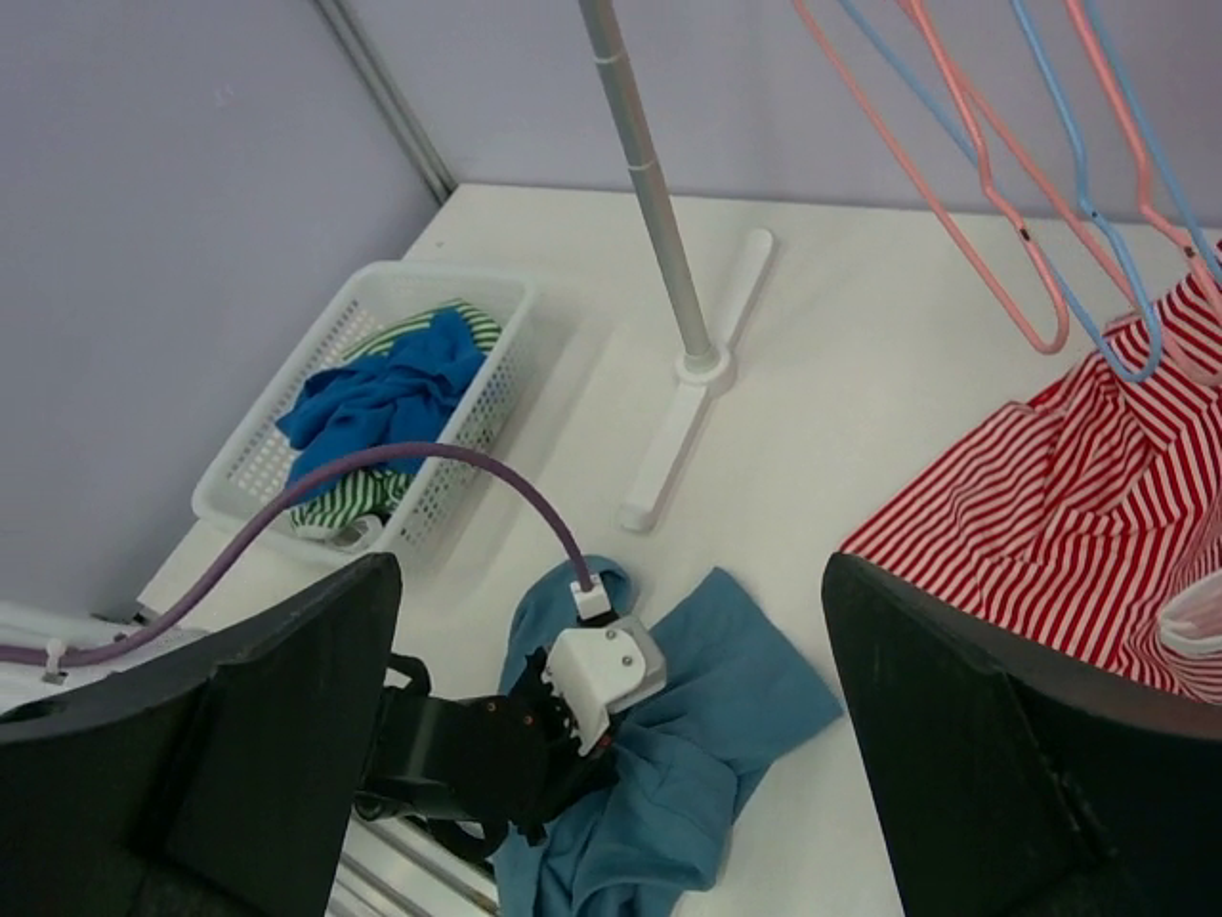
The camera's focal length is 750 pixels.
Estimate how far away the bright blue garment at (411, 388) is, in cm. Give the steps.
Real size ≈ 19.7 cm
Edge pixels: (295, 447), (481, 354)
Apparent size = √((481 − 295)² + (447 − 354)²) = 208 px
Depth = focal length × real size ÷ apparent size = 750 × 19.7 ÷ 208 = 71.0 cm
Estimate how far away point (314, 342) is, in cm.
81.9
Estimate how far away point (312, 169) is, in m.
0.944
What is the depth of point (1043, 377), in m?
0.632
